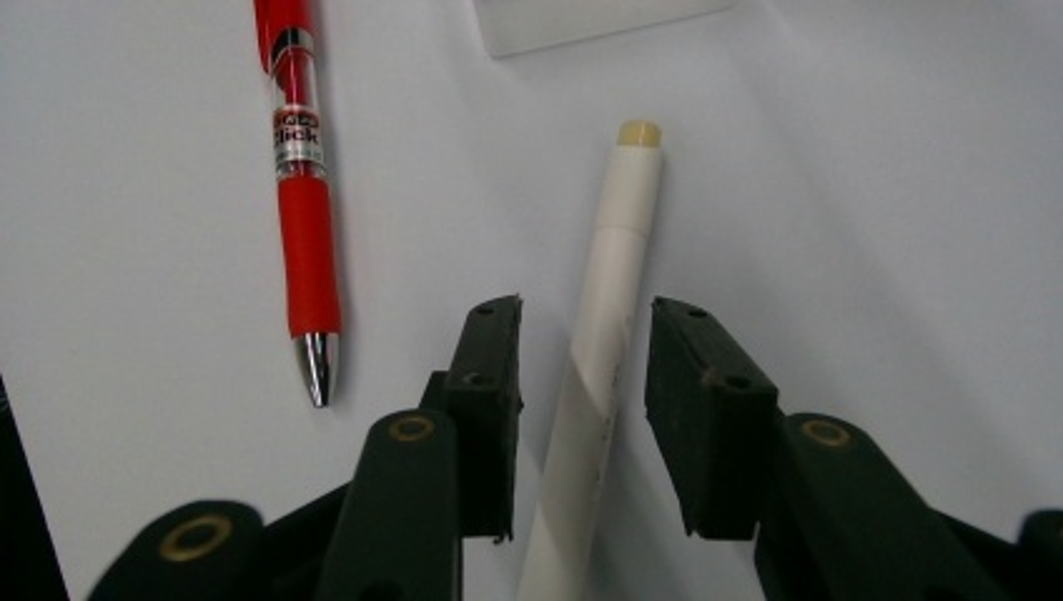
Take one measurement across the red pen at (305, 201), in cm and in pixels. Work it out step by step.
Actual span ≈ 1.1 cm
Endpoints: (280, 204), (330, 199)
Span in the image = sqrt((330 - 280)^2 + (204 - 199)^2) = 50 px
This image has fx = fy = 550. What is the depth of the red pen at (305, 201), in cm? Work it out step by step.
Distance = focal length * actual span / span in the image = 550 * 1.1 / 50 = 12.1 cm
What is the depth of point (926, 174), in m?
0.133
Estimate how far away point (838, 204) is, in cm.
13.2
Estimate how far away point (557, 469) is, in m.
0.114
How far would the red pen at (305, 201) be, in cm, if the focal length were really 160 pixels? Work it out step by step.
Distance = focal length * actual span / span in the image = 160 * 1.1 / 50 = 3.5 cm
